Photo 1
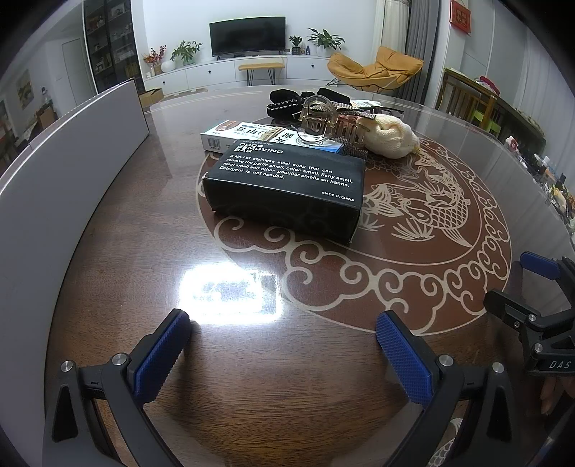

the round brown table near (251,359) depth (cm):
10.1
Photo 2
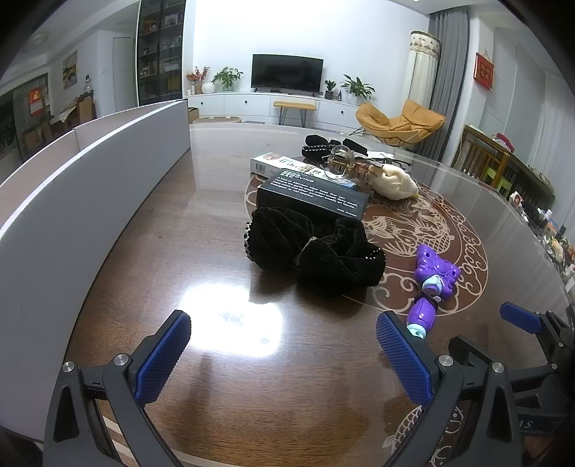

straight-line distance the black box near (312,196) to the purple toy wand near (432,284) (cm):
13.3
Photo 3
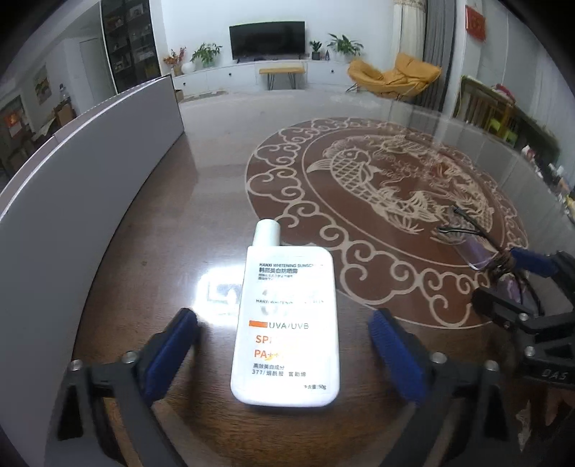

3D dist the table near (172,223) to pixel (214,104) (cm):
35.0
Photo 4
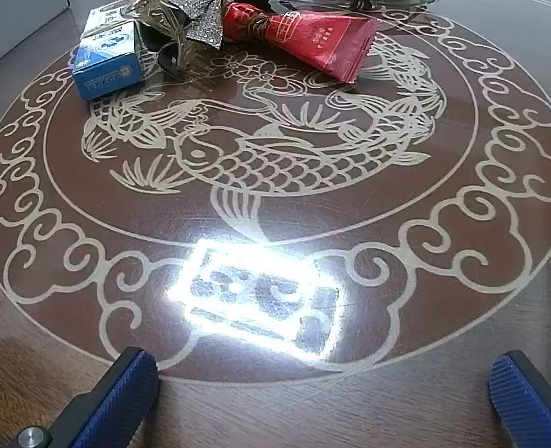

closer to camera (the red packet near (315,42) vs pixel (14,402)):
pixel (14,402)
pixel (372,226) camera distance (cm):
14.1
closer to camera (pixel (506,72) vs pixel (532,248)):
pixel (532,248)
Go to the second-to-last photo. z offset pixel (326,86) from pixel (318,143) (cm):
184.6
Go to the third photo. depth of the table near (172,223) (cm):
16.5
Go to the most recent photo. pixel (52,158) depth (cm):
18.8
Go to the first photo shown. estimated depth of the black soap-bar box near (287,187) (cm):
12.3
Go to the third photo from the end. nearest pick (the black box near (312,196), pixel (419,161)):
black box near (312,196)
